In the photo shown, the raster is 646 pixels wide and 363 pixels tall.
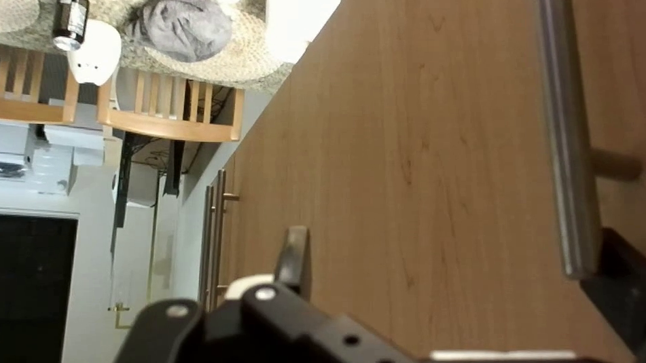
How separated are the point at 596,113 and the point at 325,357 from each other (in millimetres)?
141

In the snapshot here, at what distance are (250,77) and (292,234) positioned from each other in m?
1.45

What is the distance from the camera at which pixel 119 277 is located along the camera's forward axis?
3.92 m

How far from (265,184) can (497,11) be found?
398mm

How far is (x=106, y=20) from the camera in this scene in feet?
4.23

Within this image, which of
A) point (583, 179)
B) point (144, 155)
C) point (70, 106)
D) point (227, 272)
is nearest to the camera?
point (583, 179)

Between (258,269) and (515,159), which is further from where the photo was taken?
(258,269)

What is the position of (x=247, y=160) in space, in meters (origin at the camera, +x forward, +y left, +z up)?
(0.697, 0.103, 0.029)

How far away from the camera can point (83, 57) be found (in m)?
1.23

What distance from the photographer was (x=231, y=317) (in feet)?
0.38

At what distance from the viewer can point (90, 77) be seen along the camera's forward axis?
1.29m

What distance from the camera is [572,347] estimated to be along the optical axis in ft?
0.55

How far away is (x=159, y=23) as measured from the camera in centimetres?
119.8

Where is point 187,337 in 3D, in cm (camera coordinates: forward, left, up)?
(10.1, 2.7, -3.1)

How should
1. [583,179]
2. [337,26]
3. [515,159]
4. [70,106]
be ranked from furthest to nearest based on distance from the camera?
[70,106], [337,26], [515,159], [583,179]

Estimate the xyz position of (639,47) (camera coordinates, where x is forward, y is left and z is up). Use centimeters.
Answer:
(16.1, -10.5, 4.5)

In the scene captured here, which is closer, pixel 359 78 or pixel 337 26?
pixel 359 78

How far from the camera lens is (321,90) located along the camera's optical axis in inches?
17.65

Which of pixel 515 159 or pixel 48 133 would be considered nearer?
pixel 515 159

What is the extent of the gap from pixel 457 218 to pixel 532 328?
6.7 centimetres

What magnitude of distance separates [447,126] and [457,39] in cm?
4.6

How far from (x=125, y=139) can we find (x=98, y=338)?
2.06 meters

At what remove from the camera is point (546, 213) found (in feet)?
0.61
